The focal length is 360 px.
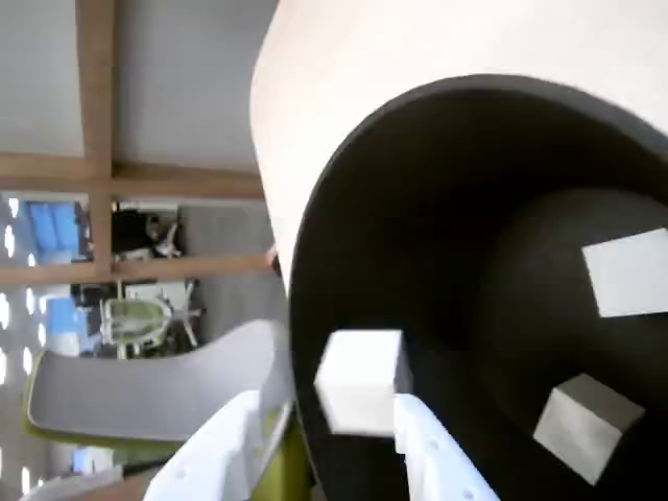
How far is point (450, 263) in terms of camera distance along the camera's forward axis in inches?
6.86

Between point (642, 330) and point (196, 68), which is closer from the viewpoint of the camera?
point (642, 330)

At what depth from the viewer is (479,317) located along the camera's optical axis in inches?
7.04

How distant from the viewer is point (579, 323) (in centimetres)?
14.4

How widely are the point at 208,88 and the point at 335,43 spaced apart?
0.312m

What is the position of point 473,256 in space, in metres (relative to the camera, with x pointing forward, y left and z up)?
(0.173, -0.080, 0.009)

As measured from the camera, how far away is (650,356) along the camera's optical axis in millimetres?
126

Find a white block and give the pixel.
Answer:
(360, 381)

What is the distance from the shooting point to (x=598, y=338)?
13.9 centimetres

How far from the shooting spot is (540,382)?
157 mm

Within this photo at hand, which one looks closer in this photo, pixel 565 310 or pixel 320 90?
pixel 565 310

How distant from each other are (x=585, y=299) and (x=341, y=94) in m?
0.214

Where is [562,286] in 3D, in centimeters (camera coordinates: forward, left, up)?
(14.8, -10.5, -0.5)

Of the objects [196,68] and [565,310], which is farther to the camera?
[196,68]

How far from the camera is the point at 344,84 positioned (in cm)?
27.1

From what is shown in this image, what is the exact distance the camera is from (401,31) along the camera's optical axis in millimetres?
223

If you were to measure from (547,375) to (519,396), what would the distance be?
17 mm

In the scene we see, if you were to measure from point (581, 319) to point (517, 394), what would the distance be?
0.146ft
